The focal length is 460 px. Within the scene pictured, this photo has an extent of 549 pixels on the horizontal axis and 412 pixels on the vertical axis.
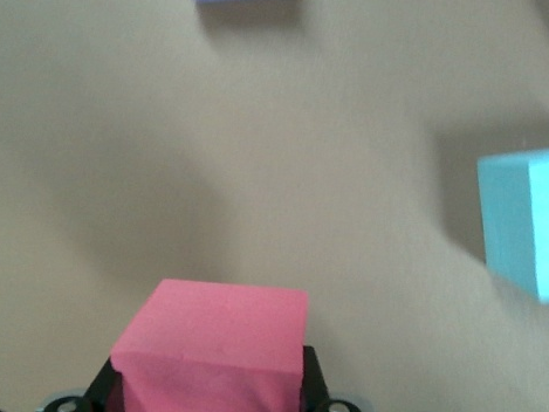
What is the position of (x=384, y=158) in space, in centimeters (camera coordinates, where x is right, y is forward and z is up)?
(6.1, 25.8, 2.6)

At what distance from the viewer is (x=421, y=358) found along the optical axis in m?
0.269

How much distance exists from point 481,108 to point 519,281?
0.094 metres

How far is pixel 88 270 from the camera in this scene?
0.274 m

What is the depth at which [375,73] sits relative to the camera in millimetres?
253

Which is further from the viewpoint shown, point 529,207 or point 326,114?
point 326,114

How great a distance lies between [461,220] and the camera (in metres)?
0.260

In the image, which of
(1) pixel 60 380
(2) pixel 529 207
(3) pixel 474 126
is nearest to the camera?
(2) pixel 529 207

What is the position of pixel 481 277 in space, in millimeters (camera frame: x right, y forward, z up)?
(116, 263, -41)

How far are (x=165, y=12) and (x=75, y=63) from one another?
0.062m

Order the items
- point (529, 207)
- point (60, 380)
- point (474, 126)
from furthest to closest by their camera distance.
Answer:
point (60, 380)
point (474, 126)
point (529, 207)

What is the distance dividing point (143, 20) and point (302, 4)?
9.0cm

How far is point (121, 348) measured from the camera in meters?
0.132

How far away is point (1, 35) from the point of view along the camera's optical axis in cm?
26.0

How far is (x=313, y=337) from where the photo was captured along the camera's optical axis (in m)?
0.271

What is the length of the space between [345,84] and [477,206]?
0.099 metres

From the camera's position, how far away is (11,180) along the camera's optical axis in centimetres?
27.0

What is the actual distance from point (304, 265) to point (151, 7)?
0.172 meters

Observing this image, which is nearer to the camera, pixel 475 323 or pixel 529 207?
pixel 529 207

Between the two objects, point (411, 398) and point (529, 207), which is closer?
point (529, 207)

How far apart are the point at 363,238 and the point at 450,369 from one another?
0.304ft

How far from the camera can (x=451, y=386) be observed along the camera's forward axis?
27.0cm

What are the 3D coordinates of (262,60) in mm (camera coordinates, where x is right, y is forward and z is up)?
(-7, 254, 81)
